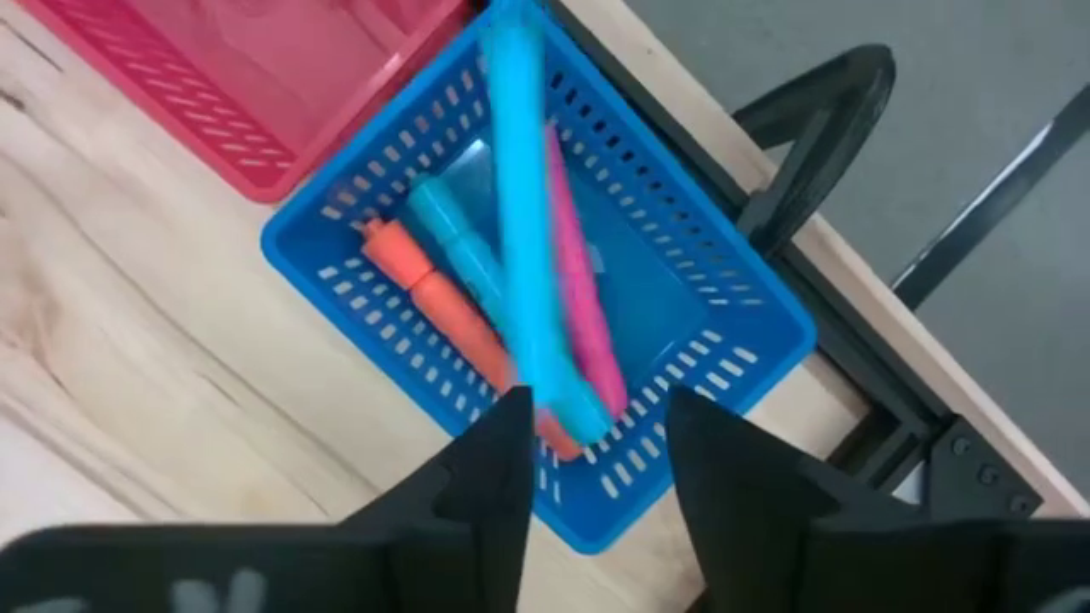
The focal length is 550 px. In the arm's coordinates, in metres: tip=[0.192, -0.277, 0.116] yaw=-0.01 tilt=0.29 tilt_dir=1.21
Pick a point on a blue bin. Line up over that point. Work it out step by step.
Blue bin: pixel (709, 322)
Spot straight below the gripper: (550, 337)
Offset right in the image ≈ 0.072 m
Offset up in the image ≈ 0.002 m
Image right, in the arm's axes = (cos(yaw), sin(yaw)) = (cos(-0.01), sin(-0.01)) = (1.000, -0.010)
Image up, in the arm's axes = (-sin(yaw), cos(yaw)) = (0.010, 1.000)
Move = offset right × image right + offset up × image up = 0.072 × (1.000, -0.010) + 0.002 × (0.010, 1.000) = (0.072, 0.001) m
New position = tip + move = (0.192, -0.277) + (0.072, 0.001) = (0.264, -0.276) m
Distance to move = √(0.072² + 0.001²) = 0.072 m
Lined up before moving (within 0.02 m)? 0.072 ≥ 0.02, so no
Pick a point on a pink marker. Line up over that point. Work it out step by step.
Pink marker: pixel (585, 317)
Spot straight below the gripper: (550, 337)
Offset right in the image ≈ 0.016 m
Offset up in the image ≈ 0.005 m
Image right, in the arm's axes = (cos(yaw), sin(yaw)) = (cos(-0.01), sin(-0.01)) = (1.000, -0.010)
Image up, in the arm's axes = (-sin(yaw), cos(yaw)) = (0.010, 1.000)
Move = offset right × image right + offset up × image up = 0.016 × (1.000, -0.010) + 0.005 × (0.010, 1.000) = (0.016, 0.005) m
New position = tip + move = (0.192, -0.277) + (0.016, 0.005) = (0.208, -0.272) m
Distance to move = √(0.016² + 0.005²) = 0.017 m
Lined up before moving (within 0.02 m)? 0.017 < 0.02, so yes
